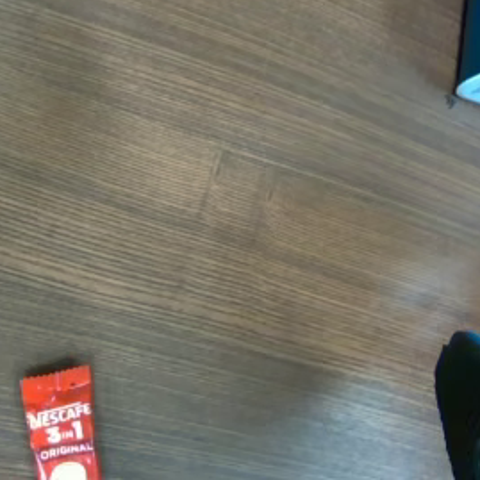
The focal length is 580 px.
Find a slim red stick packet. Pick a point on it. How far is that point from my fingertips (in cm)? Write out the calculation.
Where the fingertips would meet: pixel (148, 365), depth ≈ 9.5 cm
Slim red stick packet: pixel (54, 393), depth ≈ 28.4 cm
Forward = object depth - fingertip depth = 28.4 - 9.5 = 18.9 cm
Right of the fingertips ≈ -4.8 cm
Down from the fingertips ≈ 8.1 cm
Straight-line distance = √(forward² + right² + down²) = √(18.9² + (-4.8)² + 8.1²) = 21.1 cm
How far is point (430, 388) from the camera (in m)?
0.357
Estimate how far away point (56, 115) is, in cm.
30.5
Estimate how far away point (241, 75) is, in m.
0.340
